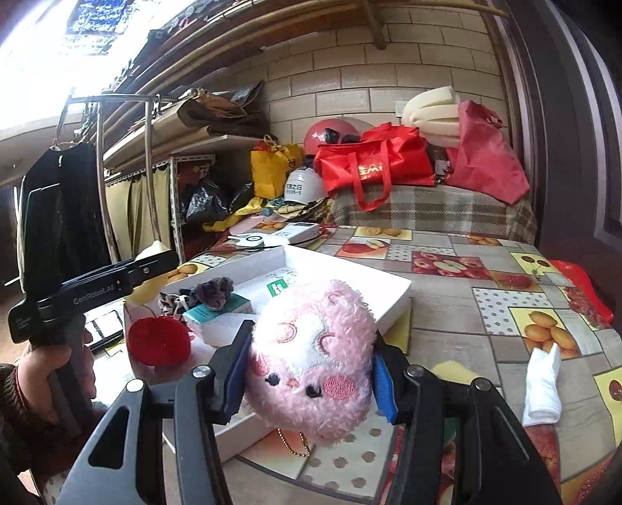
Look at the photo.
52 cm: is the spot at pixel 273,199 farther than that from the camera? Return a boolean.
true
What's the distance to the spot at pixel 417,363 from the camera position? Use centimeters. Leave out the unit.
20.7
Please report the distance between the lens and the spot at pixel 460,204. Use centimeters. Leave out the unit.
62.6
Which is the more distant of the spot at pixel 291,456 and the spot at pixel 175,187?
spot at pixel 175,187
